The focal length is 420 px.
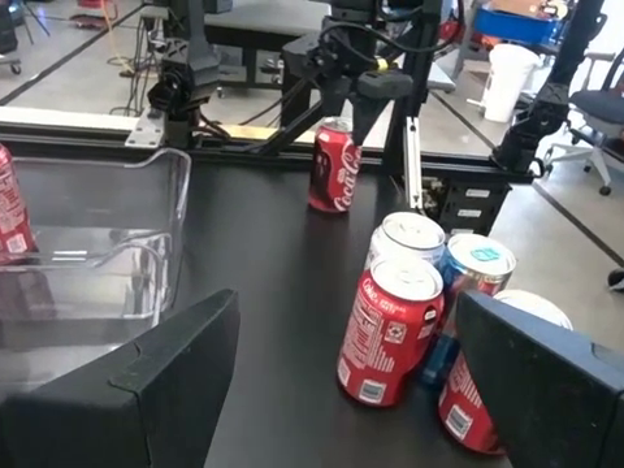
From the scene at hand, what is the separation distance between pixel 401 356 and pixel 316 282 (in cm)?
19.0

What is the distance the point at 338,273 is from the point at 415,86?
1.194 feet

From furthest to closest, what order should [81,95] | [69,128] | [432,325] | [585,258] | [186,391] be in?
[81,95], [585,258], [69,128], [432,325], [186,391]

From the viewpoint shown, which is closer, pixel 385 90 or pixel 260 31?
pixel 385 90

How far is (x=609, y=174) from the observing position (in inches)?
126.13

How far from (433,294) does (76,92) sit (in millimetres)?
3625

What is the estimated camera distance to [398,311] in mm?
298

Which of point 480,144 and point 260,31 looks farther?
point 480,144

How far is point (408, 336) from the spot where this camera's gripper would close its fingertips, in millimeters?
213

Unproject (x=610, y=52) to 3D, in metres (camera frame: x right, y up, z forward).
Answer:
(2.474, 1.503, 3.448)

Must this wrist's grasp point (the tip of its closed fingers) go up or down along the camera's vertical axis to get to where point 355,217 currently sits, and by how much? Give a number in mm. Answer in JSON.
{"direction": "up", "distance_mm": 44}

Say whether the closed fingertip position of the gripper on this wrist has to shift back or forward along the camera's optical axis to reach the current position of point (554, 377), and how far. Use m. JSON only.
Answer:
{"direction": "back", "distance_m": 0.039}

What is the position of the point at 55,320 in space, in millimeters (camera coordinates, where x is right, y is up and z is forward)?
(-242, -82, 394)

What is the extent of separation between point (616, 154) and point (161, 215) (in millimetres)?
3750

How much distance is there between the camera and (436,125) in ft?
11.777

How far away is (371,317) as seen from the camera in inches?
12.24

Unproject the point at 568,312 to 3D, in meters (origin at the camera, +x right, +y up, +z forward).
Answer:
(1.136, -0.349, 1.839)

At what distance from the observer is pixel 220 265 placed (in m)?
0.496

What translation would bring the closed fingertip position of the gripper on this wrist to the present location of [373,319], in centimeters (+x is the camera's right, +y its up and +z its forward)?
(3.5, -4.3, 20.0)

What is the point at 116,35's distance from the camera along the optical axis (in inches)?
171.35

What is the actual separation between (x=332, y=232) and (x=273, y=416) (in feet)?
0.959

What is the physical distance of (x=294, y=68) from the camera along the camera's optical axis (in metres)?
0.494

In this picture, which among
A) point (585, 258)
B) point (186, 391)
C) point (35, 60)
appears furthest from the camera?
point (35, 60)

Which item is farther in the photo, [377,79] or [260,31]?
[260,31]

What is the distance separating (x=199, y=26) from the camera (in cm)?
60.1

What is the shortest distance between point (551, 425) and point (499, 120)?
4.366 metres

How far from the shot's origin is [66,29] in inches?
182.29
